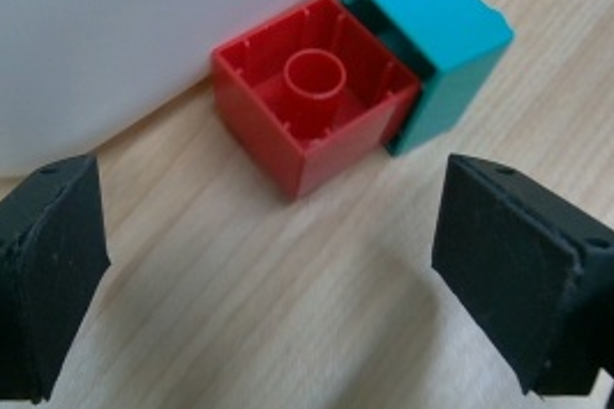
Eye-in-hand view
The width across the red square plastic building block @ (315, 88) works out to 38 millimetres.
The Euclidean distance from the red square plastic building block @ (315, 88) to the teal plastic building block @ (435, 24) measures 28 millimetres.
